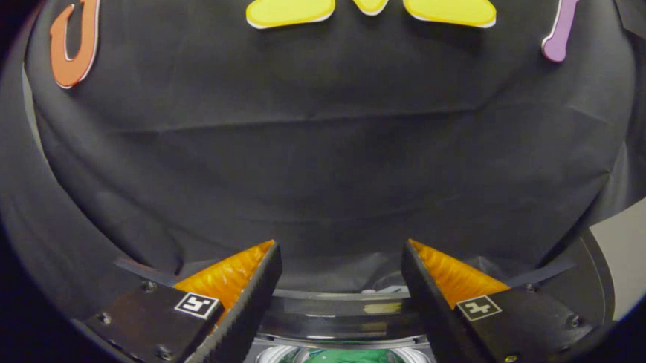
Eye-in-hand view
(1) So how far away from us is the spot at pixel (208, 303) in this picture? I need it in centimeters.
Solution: Looks like 7.7 centimeters.
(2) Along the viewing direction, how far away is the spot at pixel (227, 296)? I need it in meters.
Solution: 0.091 meters or so.
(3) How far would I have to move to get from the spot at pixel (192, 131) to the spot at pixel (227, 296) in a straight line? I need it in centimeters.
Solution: I get 35.6 centimeters.
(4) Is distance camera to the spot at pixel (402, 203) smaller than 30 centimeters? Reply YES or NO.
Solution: NO
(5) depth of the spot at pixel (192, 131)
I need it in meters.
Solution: Approximately 0.359 meters.
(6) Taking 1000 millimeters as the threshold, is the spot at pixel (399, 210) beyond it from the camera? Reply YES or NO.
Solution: NO
